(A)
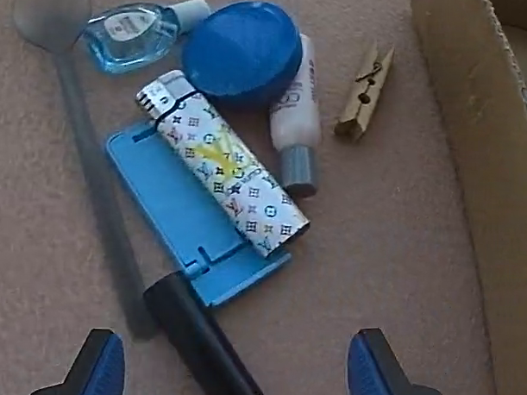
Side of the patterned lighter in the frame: left.
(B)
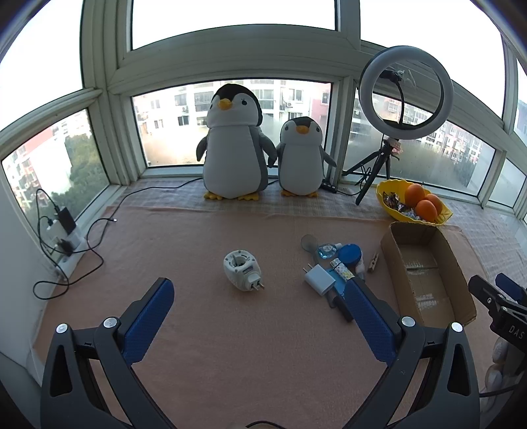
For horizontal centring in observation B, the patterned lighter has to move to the left.
